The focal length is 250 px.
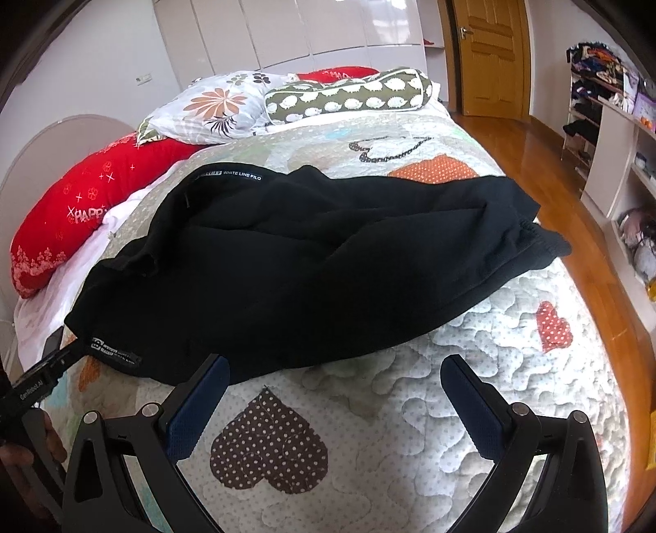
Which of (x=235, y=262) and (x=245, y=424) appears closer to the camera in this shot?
(x=245, y=424)

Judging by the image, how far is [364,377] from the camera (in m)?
0.147

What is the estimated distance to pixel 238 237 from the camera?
0.664 ft

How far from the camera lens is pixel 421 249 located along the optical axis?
0.115 metres

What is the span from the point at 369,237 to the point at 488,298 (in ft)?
0.348

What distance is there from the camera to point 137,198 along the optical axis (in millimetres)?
505

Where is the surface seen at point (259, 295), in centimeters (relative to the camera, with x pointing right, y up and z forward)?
(-5.4, -0.9, 17.5)

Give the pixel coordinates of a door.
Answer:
(493, 53)

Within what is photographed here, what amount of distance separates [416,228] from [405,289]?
0.033m

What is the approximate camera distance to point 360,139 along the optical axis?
36.9 cm

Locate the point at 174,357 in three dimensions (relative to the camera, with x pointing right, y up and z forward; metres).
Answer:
(-0.127, -0.059, 0.166)

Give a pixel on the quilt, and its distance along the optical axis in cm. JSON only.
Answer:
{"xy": [411, 411], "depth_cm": 12.5}

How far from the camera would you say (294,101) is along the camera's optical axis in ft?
1.627

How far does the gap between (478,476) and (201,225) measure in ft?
0.995

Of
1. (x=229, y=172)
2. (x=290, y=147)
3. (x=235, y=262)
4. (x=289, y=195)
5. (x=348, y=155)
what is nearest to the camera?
(x=235, y=262)

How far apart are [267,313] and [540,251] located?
151mm

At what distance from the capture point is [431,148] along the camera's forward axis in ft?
0.969

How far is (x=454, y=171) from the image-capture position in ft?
0.807
